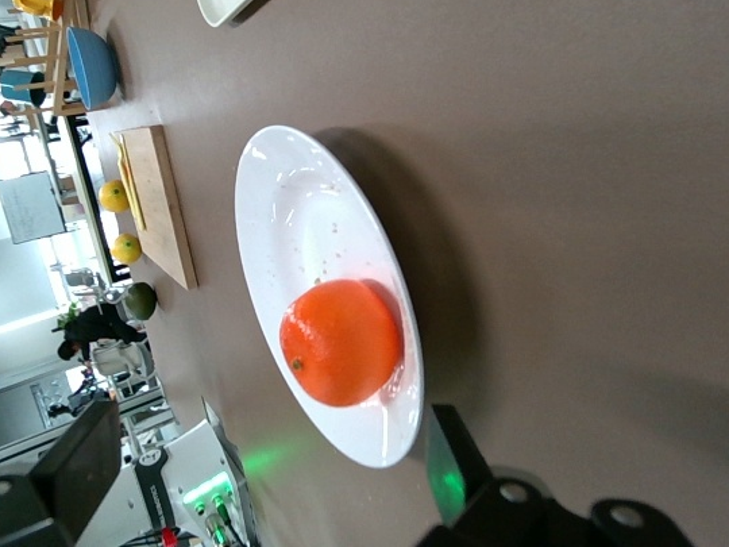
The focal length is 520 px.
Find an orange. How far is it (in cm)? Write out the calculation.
Pixel: (340, 343)
Edges: (313, 287), (368, 396)
Span in pixels = √((368 − 313)² + (396 − 287)²) = 122 px
Real span ≈ 6.8 cm
Depth = focal length × real span / span in pixels = 520 × 6.8 / 122 = 29.0 cm
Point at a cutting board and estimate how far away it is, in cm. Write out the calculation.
Pixel: (164, 239)
Edges: (139, 127), (171, 277)
Span in pixels = √((171 − 139)² + (277 − 127)²) = 153 px
Real span ≈ 24.1 cm
Depth = focal length × real span / span in pixels = 520 × 24.1 / 153 = 81.9 cm
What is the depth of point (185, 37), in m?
0.52
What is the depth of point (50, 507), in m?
0.11
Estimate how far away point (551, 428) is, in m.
0.23
